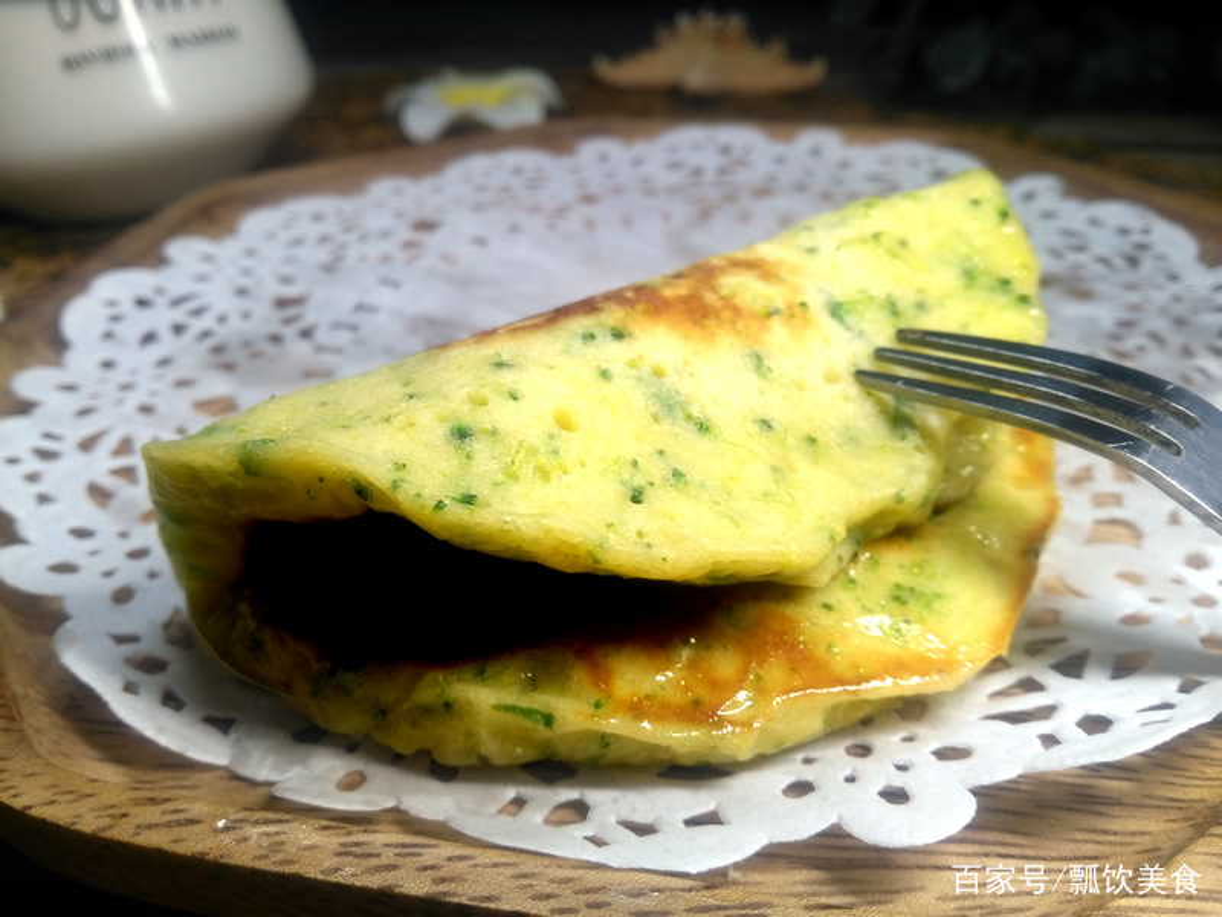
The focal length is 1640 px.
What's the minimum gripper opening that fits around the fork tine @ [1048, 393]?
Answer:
0.3 centimetres
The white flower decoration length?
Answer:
5.0 centimetres
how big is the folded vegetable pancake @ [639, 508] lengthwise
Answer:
11.7 centimetres
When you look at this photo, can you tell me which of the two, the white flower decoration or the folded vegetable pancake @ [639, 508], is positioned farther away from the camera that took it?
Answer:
The white flower decoration
